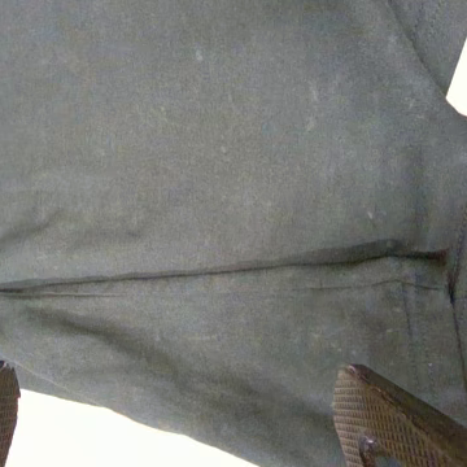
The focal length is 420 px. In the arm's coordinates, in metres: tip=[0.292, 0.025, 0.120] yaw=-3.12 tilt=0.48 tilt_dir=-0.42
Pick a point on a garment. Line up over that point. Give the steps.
Garment: at (160, 199)
Where the gripper would land: (288, 248)
Error right in the picture ≈ -0.073 m
Error up in the picture ≈ 0.020 m
Picture right, in the arm's axes = (cos(yaw), sin(yaw)) = (cos(-3.12), sin(-3.12)) = (-1.000, -0.022)
Picture up, in the arm's axes = (-sin(yaw), cos(yaw)) = (0.022, -1.000)
Move = error right * picture right + error up * picture up = -0.073 * (-1.000, -0.022) + 0.020 * (0.022, -1.000) = (0.073, -0.018) m
Goal = tip + move = (0.292, 0.025) + (0.073, -0.018) = (0.365, 0.007) m
Length of the move = sqrt(0.073^2 + (-0.018)^2) = 0.075 m
Lined up already (within 0.02 m)? 0.075 >= 0.02, so no
